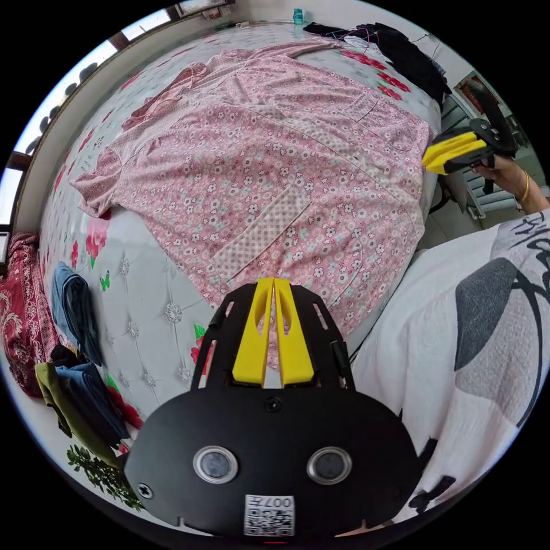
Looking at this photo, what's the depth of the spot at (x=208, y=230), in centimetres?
approx. 18.4 cm
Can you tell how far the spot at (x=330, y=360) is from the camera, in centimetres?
approx. 6.6 cm
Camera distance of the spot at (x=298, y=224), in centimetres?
approx. 18.6 cm
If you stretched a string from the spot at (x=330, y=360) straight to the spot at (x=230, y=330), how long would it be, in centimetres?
approx. 5.1 cm
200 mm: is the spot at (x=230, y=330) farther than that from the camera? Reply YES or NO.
NO
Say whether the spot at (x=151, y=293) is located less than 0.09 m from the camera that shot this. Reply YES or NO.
NO
